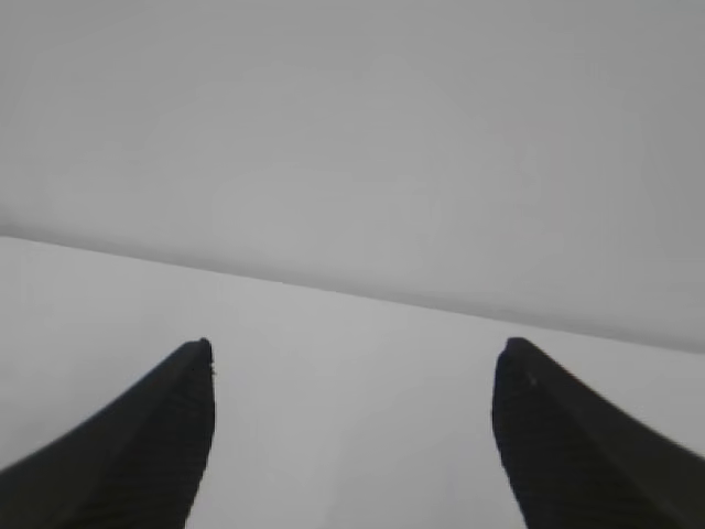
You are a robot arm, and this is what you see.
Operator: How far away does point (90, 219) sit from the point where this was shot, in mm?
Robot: 559
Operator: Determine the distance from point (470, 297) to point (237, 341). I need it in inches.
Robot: 8.6
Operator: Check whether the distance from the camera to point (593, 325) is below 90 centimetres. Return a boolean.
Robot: true
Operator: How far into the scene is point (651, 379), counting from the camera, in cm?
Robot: 43.3
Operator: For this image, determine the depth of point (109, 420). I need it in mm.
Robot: 84
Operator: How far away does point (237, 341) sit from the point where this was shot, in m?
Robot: 0.438
